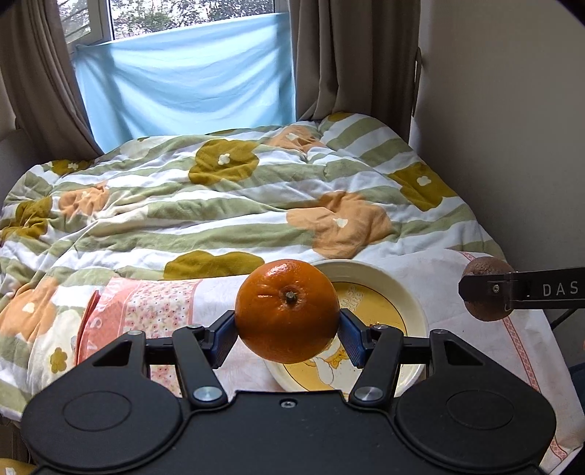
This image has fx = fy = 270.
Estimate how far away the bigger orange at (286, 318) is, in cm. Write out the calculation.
True size ≈ 5.2 cm
Opposite edges: (285, 363), (289, 259)
Size in pixels = √((289 - 285)² + (363 - 259)²) = 104 px
Depth = focal length × true size / size in pixels = 270 × 5.2 / 104 = 13.5 cm
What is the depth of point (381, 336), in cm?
9.5
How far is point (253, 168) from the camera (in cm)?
82.8
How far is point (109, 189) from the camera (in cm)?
83.5
